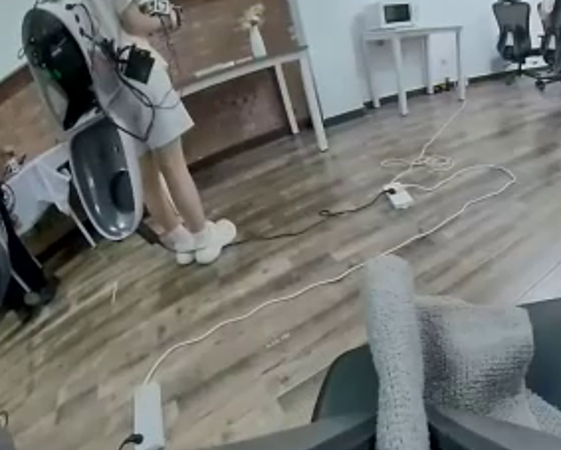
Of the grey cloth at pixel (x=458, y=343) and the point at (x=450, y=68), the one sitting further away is the point at (x=450, y=68).
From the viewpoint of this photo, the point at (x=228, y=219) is 6.1 feet away.
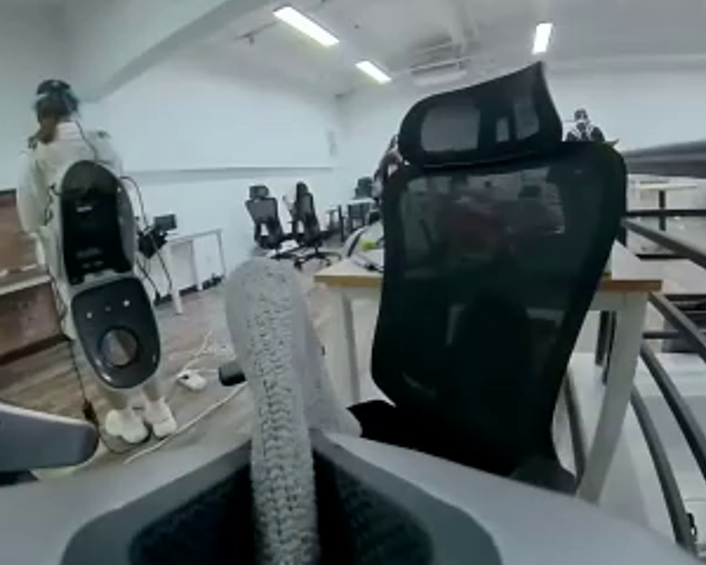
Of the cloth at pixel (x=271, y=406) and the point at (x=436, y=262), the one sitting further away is the point at (x=436, y=262).
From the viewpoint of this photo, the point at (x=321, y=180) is 19.3 feet away.
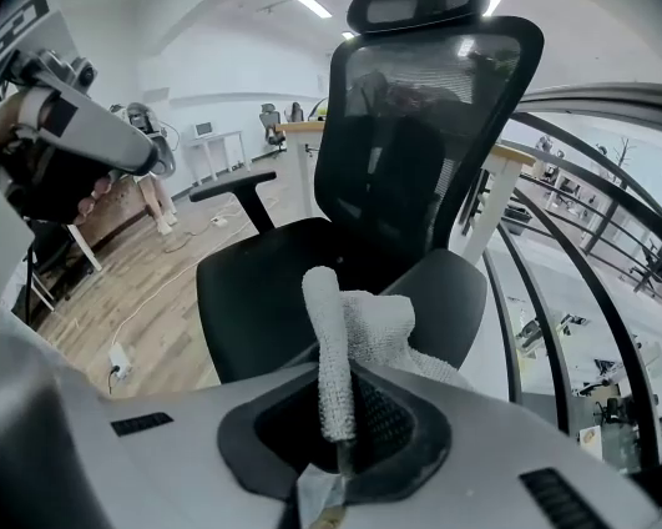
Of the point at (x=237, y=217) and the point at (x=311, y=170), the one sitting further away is the point at (x=237, y=217).
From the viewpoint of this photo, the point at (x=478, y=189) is 3.3 feet away.
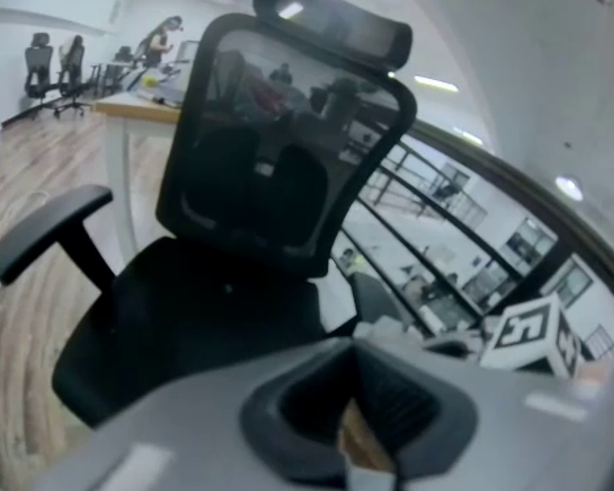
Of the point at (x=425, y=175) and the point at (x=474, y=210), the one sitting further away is the point at (x=474, y=210).
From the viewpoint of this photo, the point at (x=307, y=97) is 1.2 feet away.
